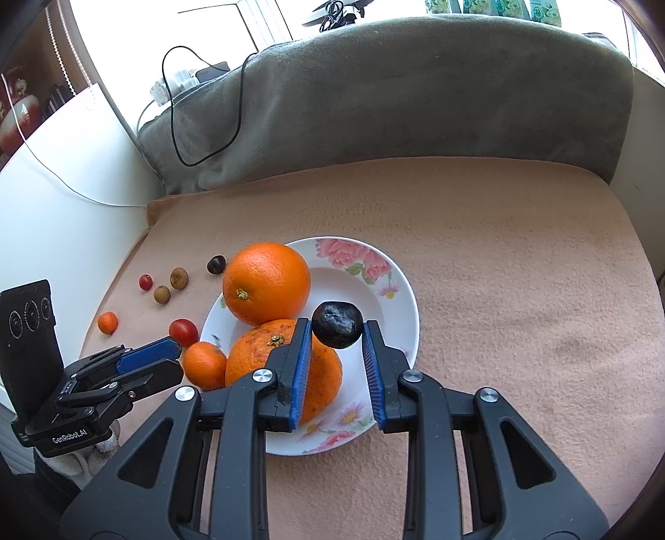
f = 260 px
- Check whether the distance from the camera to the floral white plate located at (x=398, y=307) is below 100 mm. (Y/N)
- N
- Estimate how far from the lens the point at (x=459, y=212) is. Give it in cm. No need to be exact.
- about 23 cm
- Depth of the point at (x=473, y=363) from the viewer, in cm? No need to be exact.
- about 15 cm
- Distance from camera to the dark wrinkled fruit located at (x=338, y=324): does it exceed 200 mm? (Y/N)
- N
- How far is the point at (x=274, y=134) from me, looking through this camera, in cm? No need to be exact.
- about 29 cm
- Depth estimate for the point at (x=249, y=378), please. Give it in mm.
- about 76 mm
